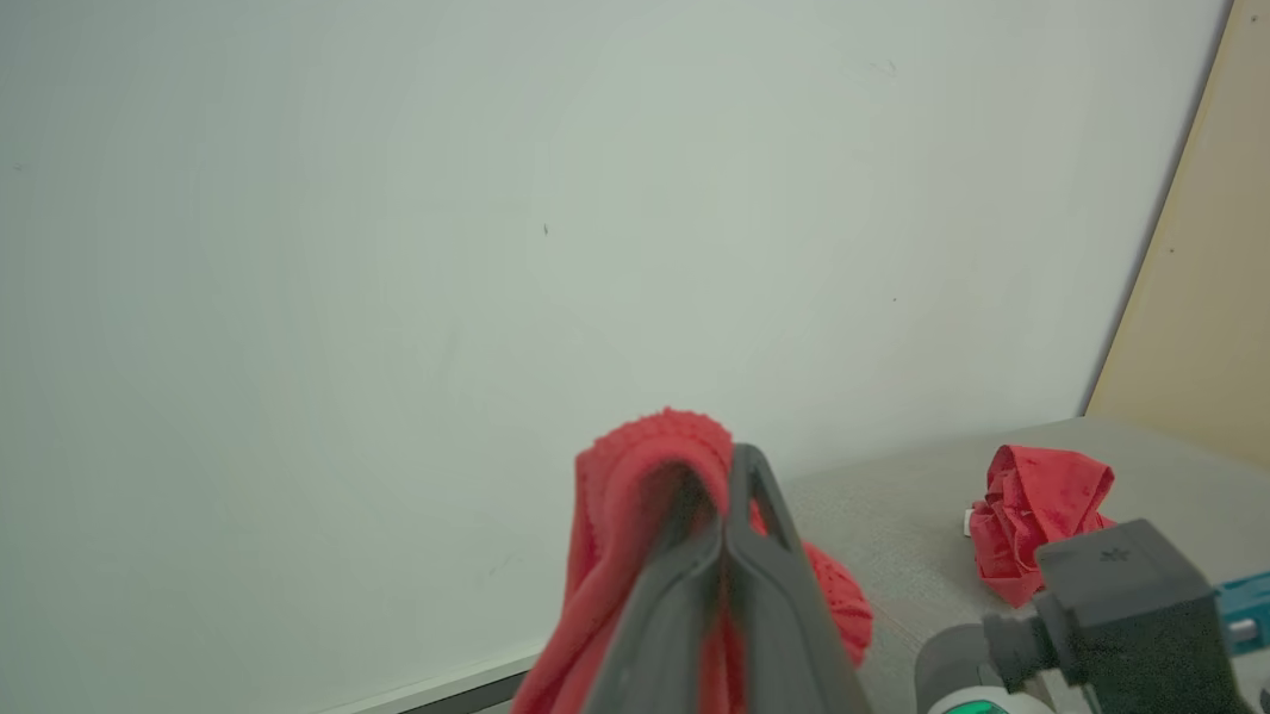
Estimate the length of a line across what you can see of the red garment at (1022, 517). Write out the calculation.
Physical span ≈ 14.1 cm
Edges: (976, 559), (1088, 457)
Span in pixels = sqrt((1088 - 976)^2 + (559 - 457)^2) = 151 px
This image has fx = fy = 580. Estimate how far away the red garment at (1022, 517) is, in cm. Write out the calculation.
Distance from the camera = focal length * physical span / span in pixels = 580 * 14.1 / 151 = 54.2 cm
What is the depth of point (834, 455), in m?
0.960
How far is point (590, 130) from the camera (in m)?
0.559
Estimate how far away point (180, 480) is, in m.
0.477
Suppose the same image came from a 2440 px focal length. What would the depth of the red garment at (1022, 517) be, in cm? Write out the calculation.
Distance from the camera = focal length * physical span / span in pixels = 2440 * 14.1 / 151 = 227.8 cm
